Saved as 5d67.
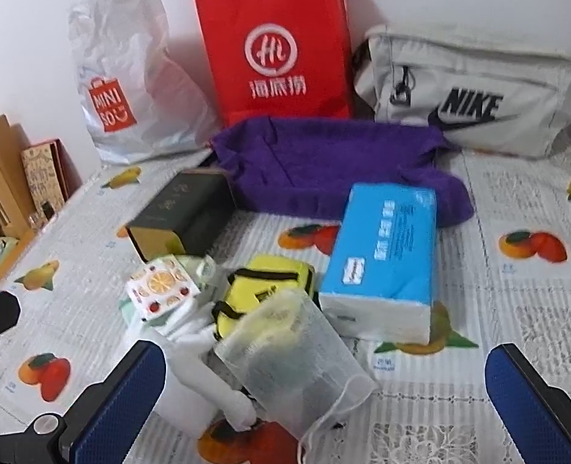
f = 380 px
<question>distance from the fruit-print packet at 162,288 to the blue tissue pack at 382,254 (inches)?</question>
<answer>8.1 inches</answer>
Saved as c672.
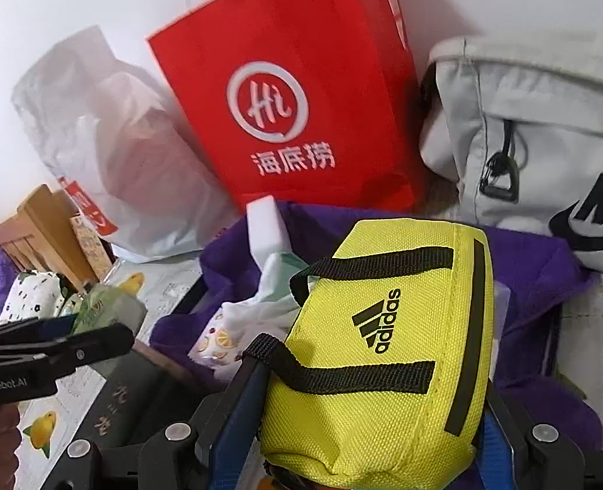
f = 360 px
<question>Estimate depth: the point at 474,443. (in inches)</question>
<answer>3.0 inches</answer>
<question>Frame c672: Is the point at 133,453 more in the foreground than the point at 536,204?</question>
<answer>yes</answer>
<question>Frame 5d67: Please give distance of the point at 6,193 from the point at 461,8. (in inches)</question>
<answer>48.5 inches</answer>
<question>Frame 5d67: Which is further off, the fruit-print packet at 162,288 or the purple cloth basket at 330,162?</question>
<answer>the purple cloth basket</answer>
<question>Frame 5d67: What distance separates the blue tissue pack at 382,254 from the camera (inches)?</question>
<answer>11.8 inches</answer>
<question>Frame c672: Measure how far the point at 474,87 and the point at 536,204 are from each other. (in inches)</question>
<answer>4.0 inches</answer>
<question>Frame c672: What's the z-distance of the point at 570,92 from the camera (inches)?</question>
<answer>7.0 inches</answer>
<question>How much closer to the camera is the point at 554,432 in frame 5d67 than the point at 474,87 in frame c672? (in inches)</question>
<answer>6.7 inches</answer>
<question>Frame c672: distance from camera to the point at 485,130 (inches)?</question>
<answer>9.6 inches</answer>
